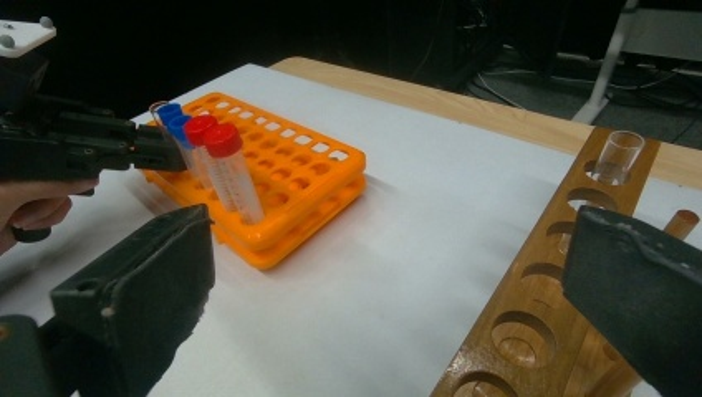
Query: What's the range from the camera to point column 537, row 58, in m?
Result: Approx. 1.572 meters
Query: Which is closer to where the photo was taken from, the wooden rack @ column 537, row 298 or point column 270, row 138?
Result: The wooden rack @ column 537, row 298
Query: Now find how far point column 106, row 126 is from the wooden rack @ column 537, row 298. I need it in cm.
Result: Approx. 31.2 centimeters
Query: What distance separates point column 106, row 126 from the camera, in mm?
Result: Approx. 278 millimeters
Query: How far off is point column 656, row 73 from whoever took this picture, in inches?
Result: Approx. 64.2 inches
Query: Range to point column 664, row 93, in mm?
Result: Approx. 1530 millimeters
